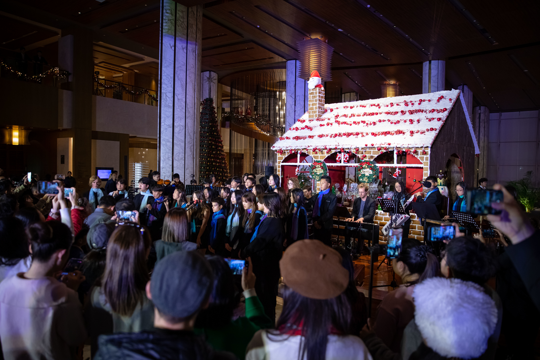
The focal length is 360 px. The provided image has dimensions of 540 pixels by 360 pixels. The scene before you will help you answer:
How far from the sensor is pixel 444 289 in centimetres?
168

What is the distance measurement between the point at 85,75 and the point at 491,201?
16.4 m

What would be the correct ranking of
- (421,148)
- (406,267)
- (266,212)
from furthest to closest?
(421,148)
(266,212)
(406,267)

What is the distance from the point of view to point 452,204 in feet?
35.4

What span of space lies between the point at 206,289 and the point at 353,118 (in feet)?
33.6

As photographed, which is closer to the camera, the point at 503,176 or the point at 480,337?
the point at 480,337

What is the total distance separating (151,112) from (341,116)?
10511 millimetres

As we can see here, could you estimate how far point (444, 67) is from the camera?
48.5 ft

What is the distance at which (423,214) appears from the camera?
671 cm

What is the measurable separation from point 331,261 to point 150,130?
57.5 feet

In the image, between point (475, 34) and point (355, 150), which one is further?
point (475, 34)

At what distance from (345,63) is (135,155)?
13467mm

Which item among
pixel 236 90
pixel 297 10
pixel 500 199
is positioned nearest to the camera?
pixel 500 199

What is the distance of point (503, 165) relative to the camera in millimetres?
22922

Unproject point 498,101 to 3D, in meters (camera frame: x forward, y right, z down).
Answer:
(20.56, 13.18, -4.54)

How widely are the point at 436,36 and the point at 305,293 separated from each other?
528 inches

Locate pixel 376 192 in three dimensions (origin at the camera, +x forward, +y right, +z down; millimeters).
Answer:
(9234, 2763, 324)

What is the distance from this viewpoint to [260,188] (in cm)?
619

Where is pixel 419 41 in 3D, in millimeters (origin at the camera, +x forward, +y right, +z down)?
(12992, 5439, -5041)

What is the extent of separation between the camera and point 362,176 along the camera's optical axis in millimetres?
9383

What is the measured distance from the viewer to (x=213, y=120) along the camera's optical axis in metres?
13.5

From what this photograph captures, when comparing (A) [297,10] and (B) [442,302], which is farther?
(A) [297,10]

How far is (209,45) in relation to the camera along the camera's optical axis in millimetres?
15672
